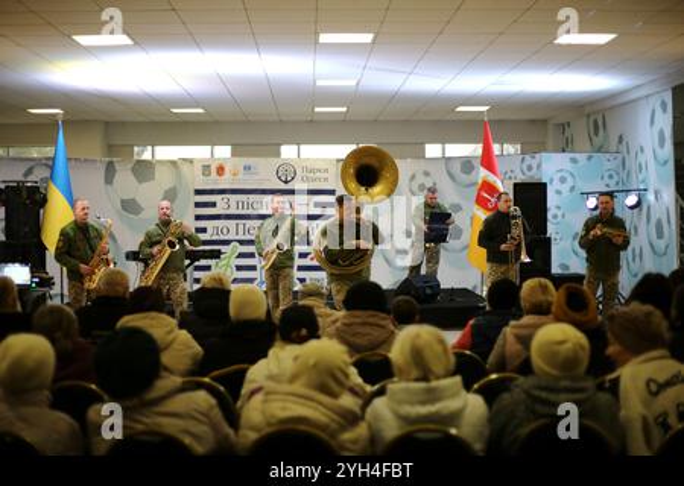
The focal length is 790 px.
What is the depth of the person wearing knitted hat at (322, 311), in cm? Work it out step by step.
Opposite edges: (302, 284), (331, 324)
True span ≈ 32.8 cm
Span in pixels = √((331 - 302)² + (324 - 284)²) = 49 px
Distance from the camera = focal length × true span / span in pixels = 790 × 32.8 / 49 = 528.8 cm
